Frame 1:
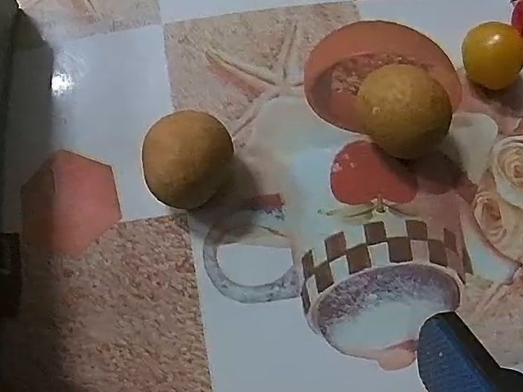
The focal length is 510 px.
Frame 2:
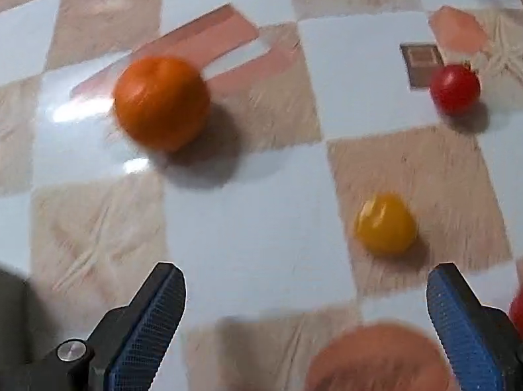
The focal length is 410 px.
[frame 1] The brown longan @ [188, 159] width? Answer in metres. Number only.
0.024

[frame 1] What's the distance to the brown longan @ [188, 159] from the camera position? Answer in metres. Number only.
0.126

